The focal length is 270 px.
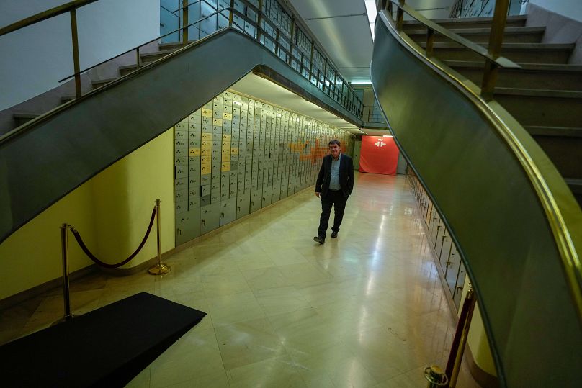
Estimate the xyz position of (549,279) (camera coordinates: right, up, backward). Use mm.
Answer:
(592, -197, -626)

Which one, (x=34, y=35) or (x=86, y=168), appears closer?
(x=86, y=168)

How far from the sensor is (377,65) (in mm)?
2518

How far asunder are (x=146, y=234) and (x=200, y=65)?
1828 mm

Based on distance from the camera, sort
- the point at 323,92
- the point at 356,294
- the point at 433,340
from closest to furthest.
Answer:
the point at 433,340 < the point at 356,294 < the point at 323,92

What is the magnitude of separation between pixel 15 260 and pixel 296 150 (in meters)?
6.43

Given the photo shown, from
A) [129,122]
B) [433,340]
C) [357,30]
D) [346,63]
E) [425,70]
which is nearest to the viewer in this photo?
[425,70]

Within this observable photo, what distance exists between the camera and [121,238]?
3.11 meters

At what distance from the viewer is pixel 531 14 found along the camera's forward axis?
2578 mm

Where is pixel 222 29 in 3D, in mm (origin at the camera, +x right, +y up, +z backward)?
(-655, 1586, -2625)

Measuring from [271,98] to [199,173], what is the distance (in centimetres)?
229

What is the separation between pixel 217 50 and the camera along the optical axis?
2.58 m

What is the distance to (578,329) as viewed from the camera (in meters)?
0.53

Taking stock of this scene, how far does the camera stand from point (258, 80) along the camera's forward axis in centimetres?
389

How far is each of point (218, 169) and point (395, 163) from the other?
1422cm

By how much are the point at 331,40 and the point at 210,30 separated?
235 inches

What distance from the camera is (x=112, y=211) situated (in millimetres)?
3062

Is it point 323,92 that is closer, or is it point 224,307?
point 224,307

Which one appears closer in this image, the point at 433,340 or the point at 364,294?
the point at 433,340

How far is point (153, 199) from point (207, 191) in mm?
1010

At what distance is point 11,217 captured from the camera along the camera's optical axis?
4.19ft

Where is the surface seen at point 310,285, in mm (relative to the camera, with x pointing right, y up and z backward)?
(228, -1053, -3143)

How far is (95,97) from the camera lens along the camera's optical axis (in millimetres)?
1636
